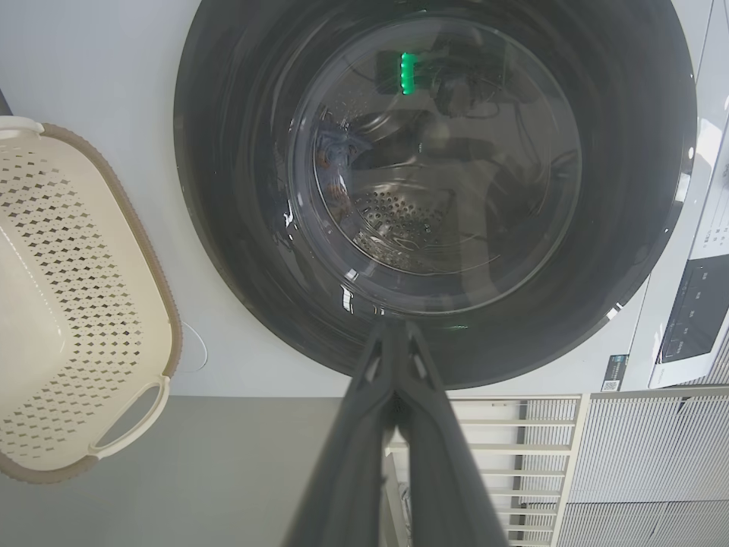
### distance the clothes at column 332, row 151 and pixel column 135, row 49
A) 7.9 in
B) 24.0 in
C) 4.6 in
D) 13.8 in
A)

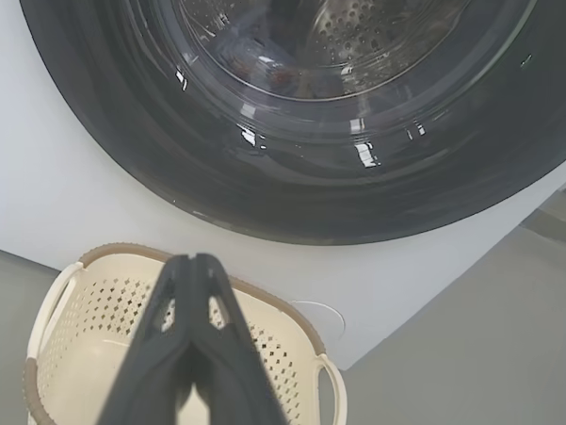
### distance pixel column 299, row 352 and pixel column 152, row 204
A) 6.2 in
B) 9.4 in
B)

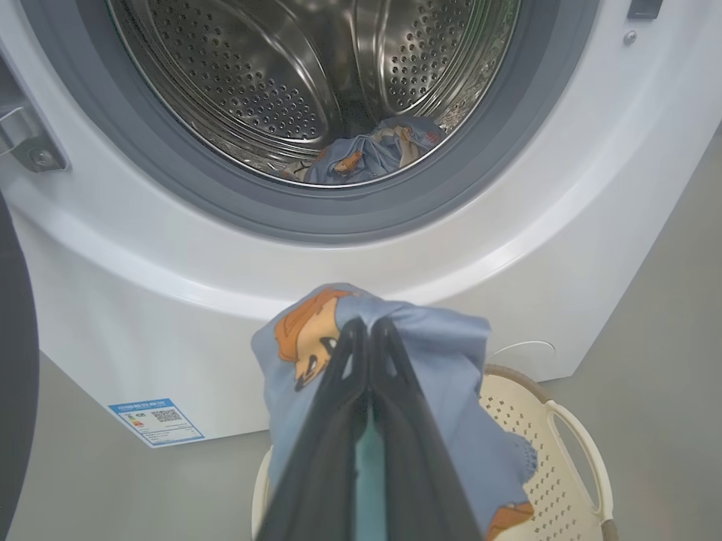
### distance pixel column 617, row 324 and the steel drum at column 259, row 75
A) 8.8 in
B) 15.6 in
C) 27.4 in
D) 5.0 in
C)

